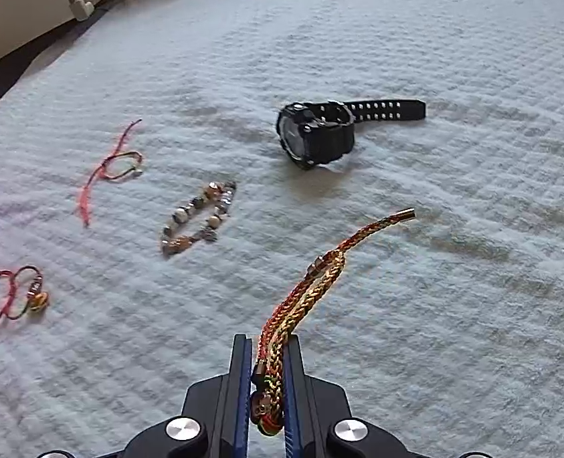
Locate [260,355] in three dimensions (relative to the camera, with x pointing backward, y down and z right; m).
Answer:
(-0.122, 0.039, -0.006)

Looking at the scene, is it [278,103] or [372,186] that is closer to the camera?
[372,186]

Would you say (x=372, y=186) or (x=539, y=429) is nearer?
(x=539, y=429)

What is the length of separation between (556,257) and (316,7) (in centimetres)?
55.6

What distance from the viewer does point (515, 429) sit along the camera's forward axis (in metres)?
0.171

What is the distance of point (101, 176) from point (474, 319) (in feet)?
1.261

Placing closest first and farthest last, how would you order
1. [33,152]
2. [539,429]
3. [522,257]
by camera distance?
[539,429] < [522,257] < [33,152]

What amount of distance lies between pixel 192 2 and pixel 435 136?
0.748m

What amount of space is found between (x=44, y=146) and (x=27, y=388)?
1.279 feet

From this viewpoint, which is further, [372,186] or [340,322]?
[372,186]

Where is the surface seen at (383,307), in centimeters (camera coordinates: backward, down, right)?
(-24.0, 4.7, 6.2)

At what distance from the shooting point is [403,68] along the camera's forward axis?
1.385 ft

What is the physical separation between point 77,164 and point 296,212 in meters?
0.300

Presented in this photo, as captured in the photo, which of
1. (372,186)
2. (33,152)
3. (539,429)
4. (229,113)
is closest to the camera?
(539,429)

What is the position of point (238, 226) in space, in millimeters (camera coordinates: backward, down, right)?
(-311, -2, -33)

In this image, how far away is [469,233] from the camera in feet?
0.846

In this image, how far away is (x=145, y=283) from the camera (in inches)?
11.62

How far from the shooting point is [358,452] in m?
0.066

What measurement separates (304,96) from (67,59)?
68.8cm

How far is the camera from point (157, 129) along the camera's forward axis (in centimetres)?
45.3

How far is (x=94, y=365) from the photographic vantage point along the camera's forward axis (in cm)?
25.7

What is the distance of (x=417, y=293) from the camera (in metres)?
0.240

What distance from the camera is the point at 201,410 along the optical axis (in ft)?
0.269
